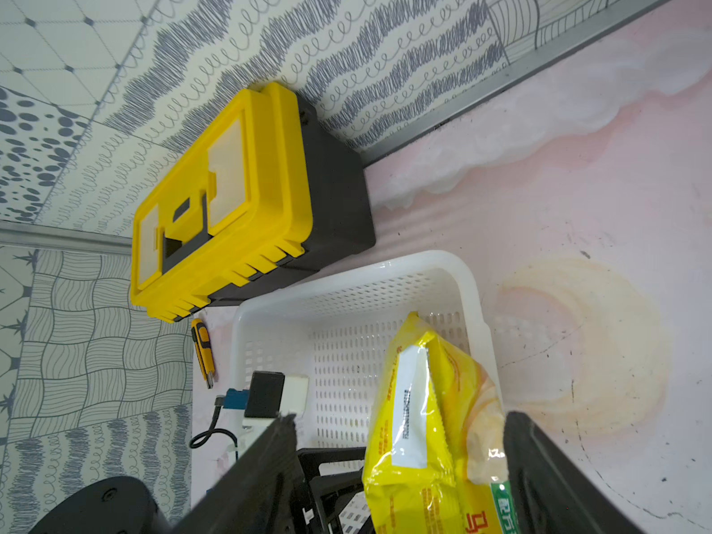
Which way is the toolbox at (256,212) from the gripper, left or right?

left

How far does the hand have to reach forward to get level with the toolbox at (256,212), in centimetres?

20

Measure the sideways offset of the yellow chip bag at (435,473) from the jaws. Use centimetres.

right 2

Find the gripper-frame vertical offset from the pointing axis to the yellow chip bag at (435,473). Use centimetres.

down 7

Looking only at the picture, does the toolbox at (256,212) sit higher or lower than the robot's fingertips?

higher

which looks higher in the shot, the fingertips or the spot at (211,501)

the fingertips

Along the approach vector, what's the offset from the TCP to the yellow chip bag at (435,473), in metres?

0.03

